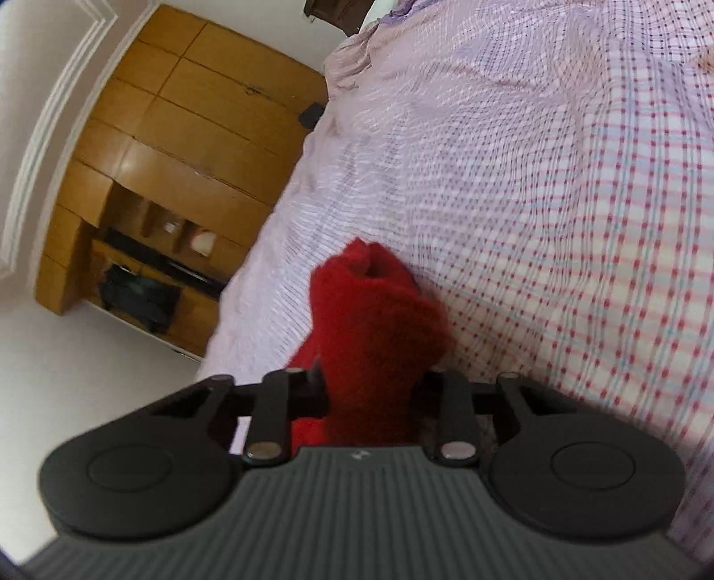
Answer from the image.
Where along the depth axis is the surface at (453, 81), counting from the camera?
292 millimetres
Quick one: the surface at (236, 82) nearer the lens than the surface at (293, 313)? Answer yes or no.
No
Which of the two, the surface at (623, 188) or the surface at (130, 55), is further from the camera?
The surface at (130, 55)
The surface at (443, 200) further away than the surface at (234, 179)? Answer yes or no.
No
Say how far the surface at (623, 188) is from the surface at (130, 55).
3415 millimetres
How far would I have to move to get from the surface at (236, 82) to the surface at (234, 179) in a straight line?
832 millimetres
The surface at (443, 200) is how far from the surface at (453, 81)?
176 millimetres
